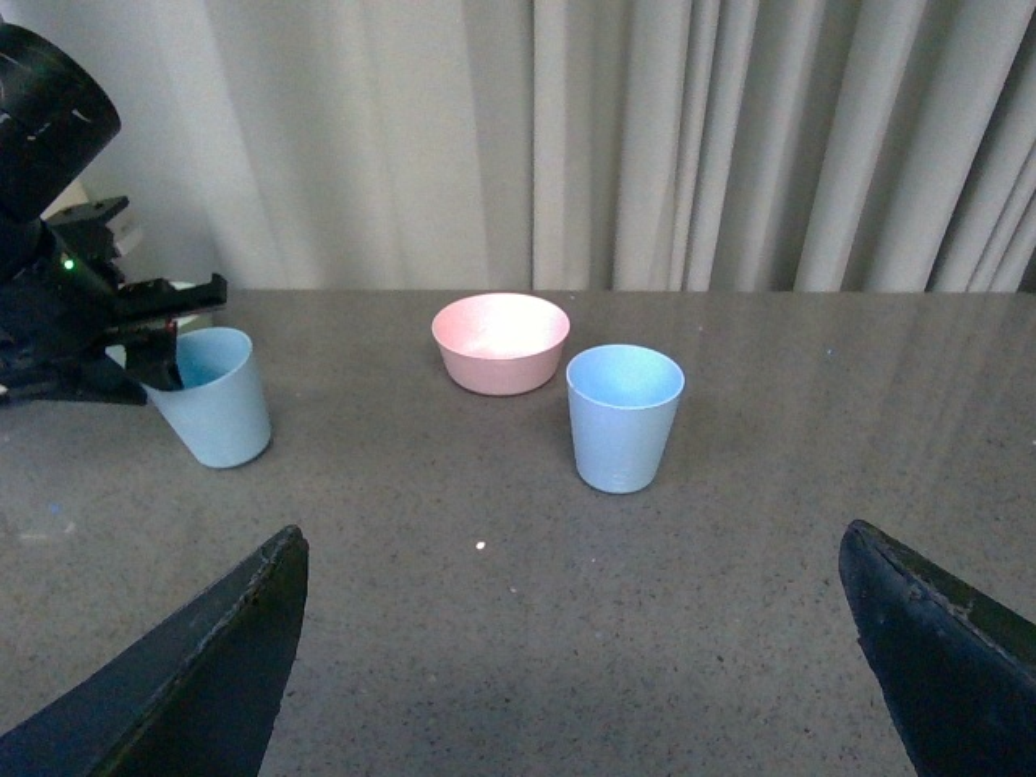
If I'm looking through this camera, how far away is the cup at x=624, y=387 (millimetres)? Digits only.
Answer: 463
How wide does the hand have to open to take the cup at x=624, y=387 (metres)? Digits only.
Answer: 0.066
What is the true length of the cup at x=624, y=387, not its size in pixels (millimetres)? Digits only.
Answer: 103
